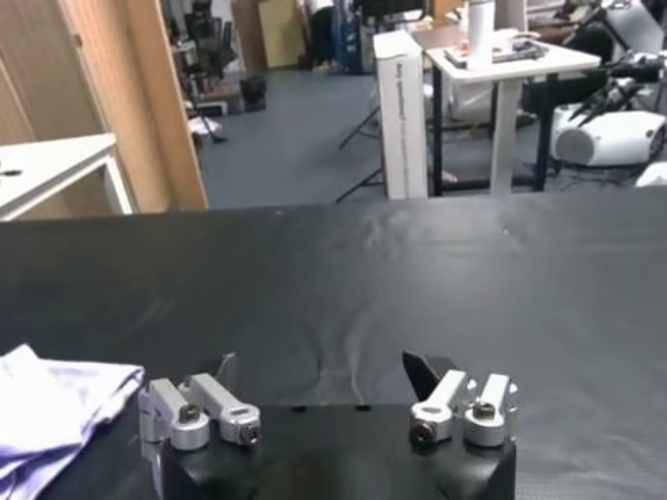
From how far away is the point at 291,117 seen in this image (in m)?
4.51

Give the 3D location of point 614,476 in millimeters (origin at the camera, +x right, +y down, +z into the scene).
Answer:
(159, 128, 261)

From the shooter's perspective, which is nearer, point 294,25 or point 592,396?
point 592,396

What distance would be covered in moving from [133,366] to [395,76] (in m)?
1.03

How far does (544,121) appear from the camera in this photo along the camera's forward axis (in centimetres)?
216.6

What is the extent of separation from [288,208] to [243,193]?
7.741 feet

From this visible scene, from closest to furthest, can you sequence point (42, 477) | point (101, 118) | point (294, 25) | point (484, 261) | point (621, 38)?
point (42, 477), point (484, 261), point (101, 118), point (621, 38), point (294, 25)

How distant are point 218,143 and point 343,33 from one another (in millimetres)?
3380

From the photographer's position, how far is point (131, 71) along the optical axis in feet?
7.10

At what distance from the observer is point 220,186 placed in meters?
3.06

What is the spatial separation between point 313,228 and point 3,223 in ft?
1.81

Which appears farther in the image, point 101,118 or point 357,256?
point 101,118

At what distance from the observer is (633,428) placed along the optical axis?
0.29 m

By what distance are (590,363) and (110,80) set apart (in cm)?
221.7

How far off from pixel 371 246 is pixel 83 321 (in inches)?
12.63

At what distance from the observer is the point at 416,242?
0.51 m

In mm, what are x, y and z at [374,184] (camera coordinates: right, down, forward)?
(230, -380, 2624)

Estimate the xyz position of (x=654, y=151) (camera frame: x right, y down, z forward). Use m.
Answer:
(1.695, -0.521, 2.494)

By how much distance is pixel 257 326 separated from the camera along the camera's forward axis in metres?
0.41

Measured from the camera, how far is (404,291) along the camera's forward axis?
0.43m

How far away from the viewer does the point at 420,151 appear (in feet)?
4.18

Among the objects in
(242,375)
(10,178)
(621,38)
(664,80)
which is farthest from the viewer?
(621,38)

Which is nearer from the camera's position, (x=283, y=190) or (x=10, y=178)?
(x=10, y=178)
